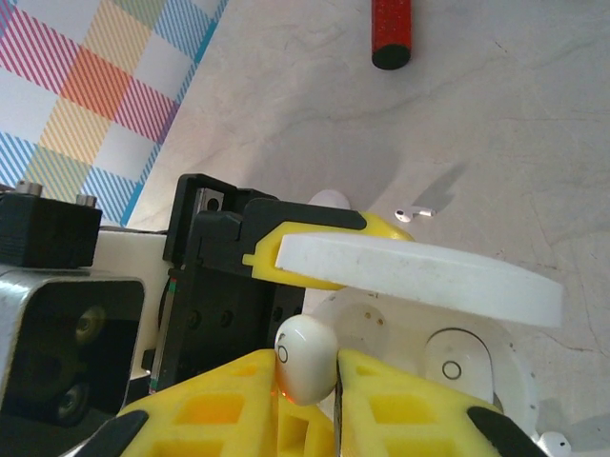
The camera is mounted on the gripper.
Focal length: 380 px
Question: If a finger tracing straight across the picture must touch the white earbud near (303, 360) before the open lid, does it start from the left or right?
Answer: Left.

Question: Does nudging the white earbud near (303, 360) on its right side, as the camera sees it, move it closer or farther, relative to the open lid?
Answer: Farther.

